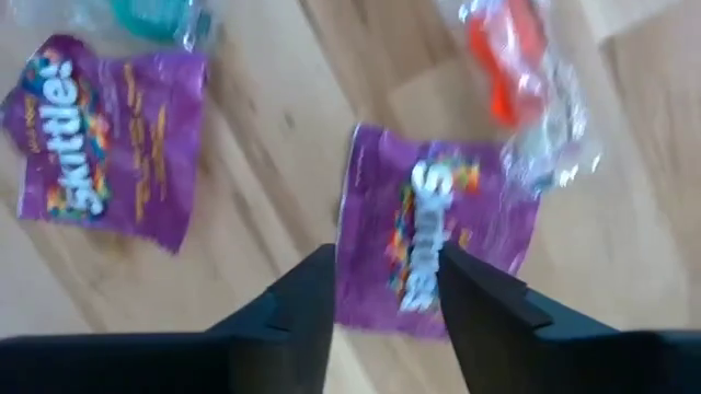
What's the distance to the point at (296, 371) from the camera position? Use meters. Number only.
0.060
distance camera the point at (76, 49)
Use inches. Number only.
5.0
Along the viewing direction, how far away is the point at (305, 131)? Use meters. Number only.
0.134
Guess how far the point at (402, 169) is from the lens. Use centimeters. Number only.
13.1
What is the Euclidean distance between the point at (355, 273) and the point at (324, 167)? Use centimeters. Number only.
4.2
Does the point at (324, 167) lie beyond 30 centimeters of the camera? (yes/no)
No.
